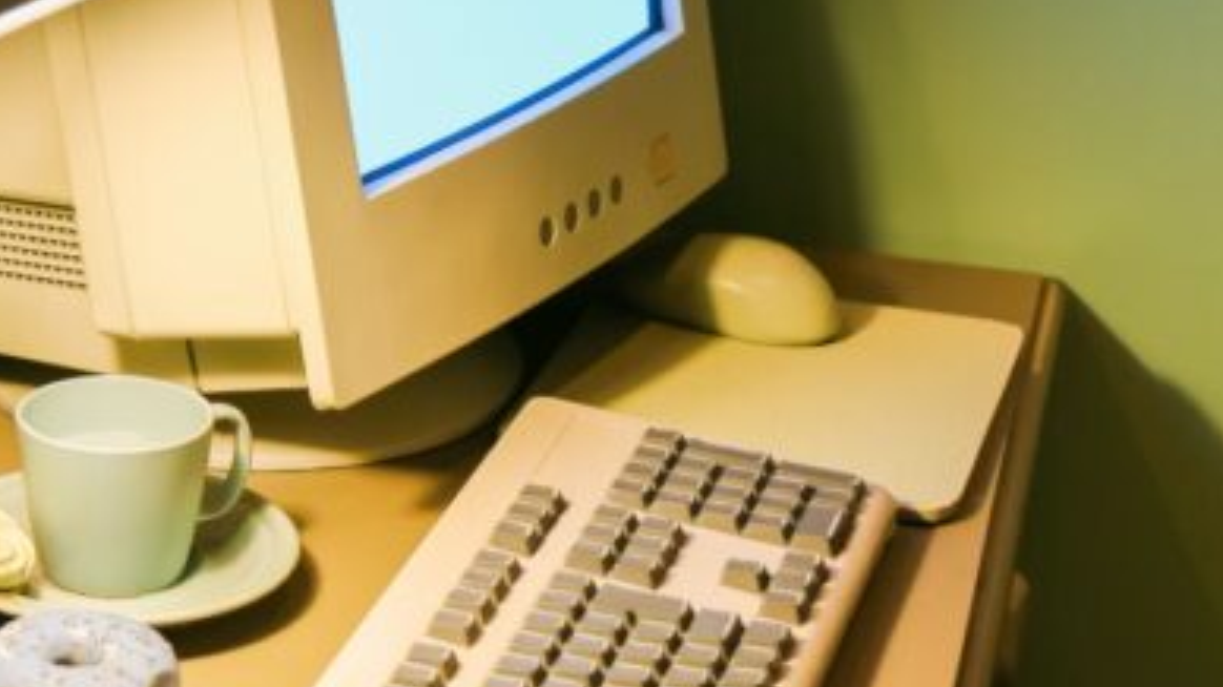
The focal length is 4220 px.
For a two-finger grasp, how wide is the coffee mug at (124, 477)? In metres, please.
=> Maybe 0.09 metres.
